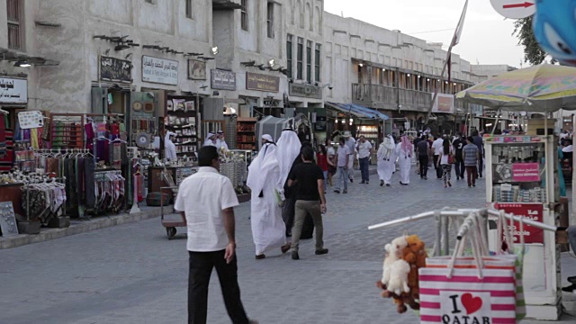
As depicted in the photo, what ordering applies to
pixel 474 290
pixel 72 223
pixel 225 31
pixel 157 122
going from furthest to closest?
pixel 225 31, pixel 157 122, pixel 72 223, pixel 474 290

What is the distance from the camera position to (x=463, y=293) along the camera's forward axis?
517 cm

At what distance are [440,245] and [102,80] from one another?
22.4 m

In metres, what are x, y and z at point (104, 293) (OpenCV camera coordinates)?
(-2.28, 1.64, 11.34)

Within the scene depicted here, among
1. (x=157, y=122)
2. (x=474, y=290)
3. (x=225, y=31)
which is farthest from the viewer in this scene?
(x=225, y=31)

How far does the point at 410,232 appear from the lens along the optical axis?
16578 millimetres

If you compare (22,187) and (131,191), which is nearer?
(22,187)

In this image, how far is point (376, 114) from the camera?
5312 cm

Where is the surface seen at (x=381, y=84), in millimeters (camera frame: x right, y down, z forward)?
(6690, -5591, 65438)

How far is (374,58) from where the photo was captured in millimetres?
64312

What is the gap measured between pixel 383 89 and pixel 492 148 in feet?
176

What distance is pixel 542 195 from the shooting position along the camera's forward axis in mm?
9477

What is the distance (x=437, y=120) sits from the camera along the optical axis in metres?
79.3

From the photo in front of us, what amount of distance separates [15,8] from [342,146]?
11239 mm

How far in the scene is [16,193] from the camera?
16734 mm

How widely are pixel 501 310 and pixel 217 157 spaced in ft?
12.8

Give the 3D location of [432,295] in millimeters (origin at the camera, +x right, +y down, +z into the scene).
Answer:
(829, 767, 5227)

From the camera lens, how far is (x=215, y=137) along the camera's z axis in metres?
30.0

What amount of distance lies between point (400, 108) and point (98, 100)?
43.4 metres

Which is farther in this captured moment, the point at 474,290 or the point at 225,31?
the point at 225,31

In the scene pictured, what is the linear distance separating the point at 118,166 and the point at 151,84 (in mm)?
9844

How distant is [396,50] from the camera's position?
6950cm

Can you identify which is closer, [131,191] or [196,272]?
[196,272]
